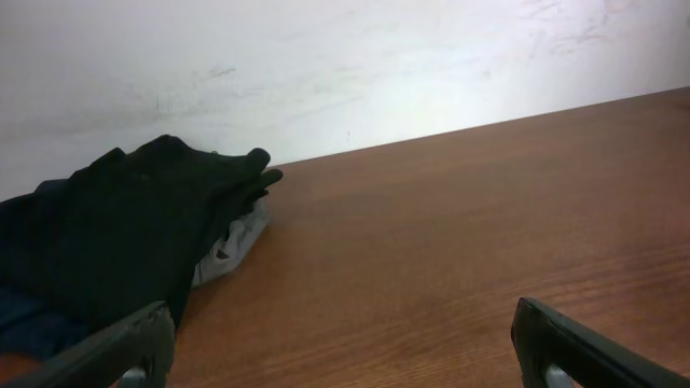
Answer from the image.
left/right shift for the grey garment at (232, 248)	0.122 metres left
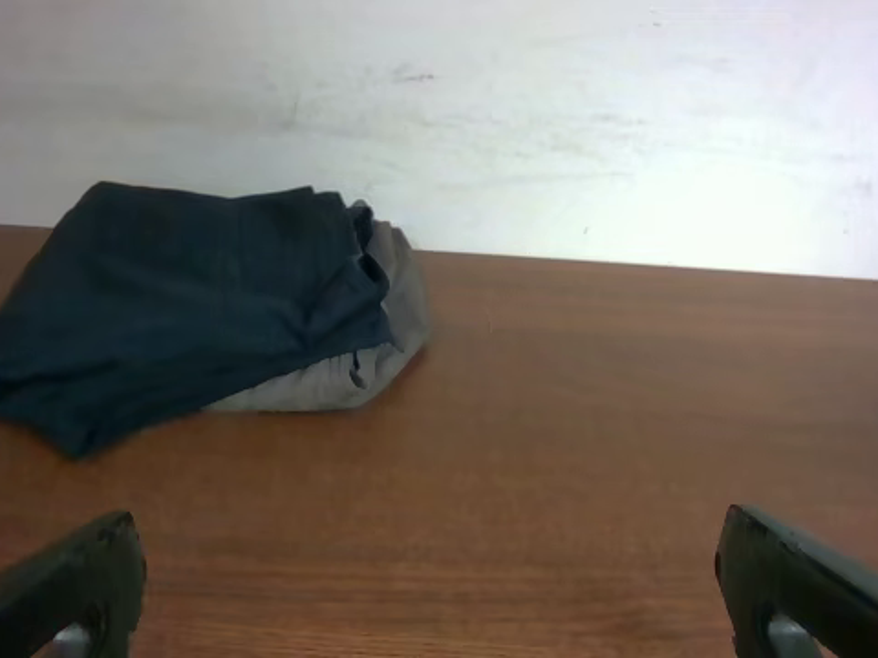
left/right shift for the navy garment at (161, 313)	0.175 metres left
